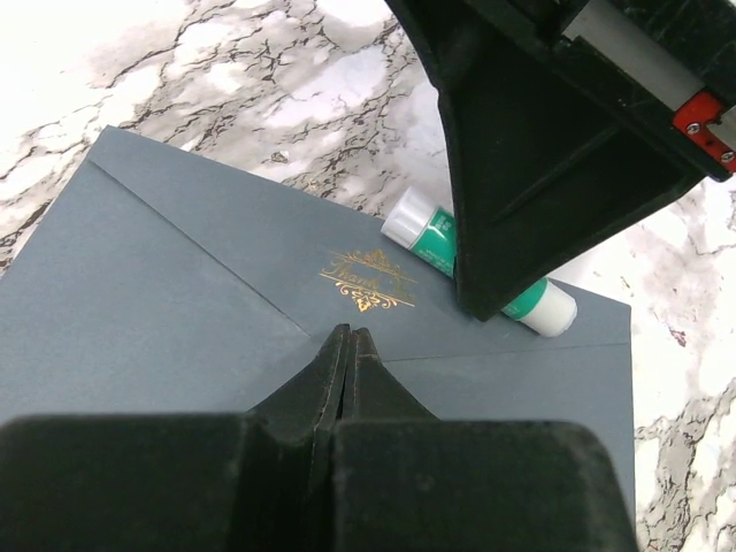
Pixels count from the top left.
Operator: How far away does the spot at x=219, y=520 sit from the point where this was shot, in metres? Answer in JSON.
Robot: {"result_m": 0.031}
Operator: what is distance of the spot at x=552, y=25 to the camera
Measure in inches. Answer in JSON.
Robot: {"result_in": 3.6}
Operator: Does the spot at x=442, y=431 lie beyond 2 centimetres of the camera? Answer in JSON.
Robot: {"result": true}
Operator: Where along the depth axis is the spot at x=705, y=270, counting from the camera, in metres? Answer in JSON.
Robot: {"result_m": 0.209}
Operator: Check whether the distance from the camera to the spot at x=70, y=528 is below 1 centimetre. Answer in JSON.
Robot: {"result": false}
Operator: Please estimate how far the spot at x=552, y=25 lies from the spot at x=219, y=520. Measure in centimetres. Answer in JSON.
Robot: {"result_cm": 10.3}
